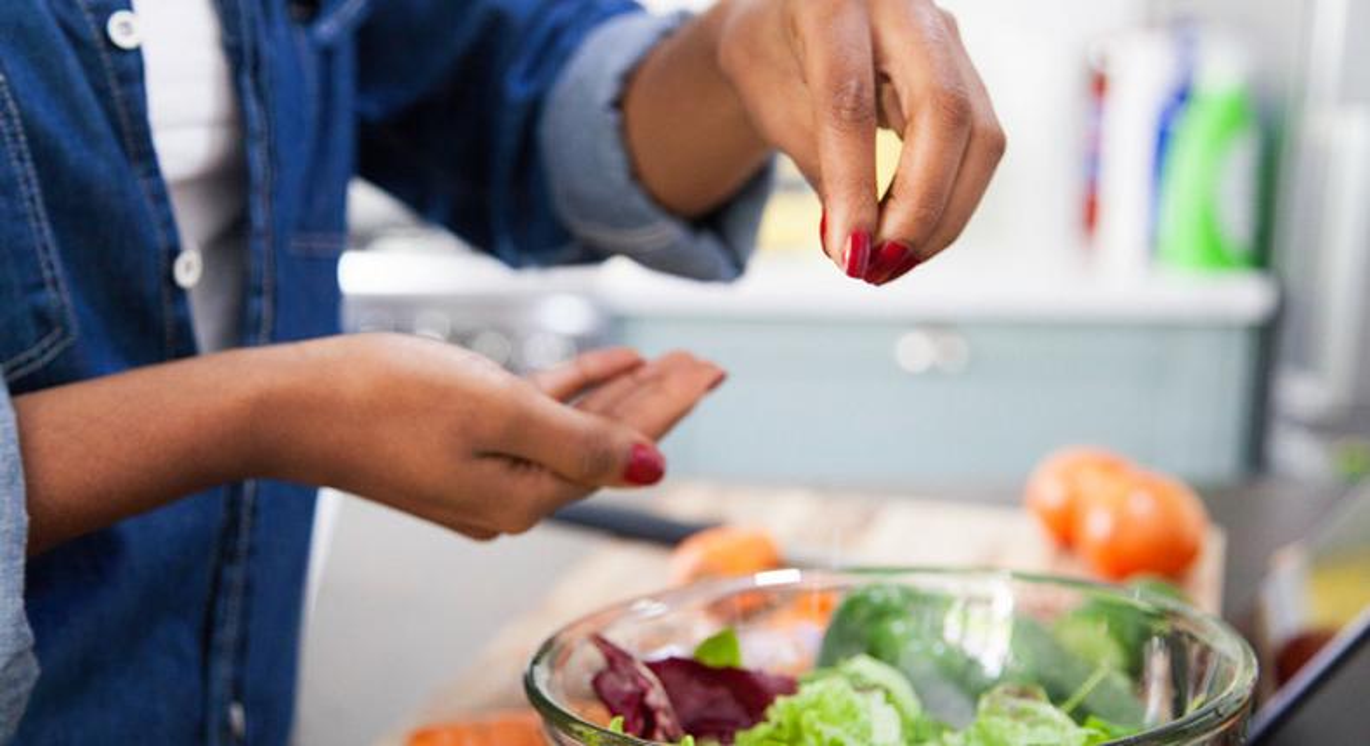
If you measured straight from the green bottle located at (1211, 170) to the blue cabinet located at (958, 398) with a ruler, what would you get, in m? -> about 0.365 m
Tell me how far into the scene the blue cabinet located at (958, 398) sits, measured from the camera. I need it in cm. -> about 236.2 cm
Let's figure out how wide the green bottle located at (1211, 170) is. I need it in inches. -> about 4.1 in
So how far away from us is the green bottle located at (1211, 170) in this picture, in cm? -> about 232.6 cm
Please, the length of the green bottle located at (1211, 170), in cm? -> about 24.9 cm
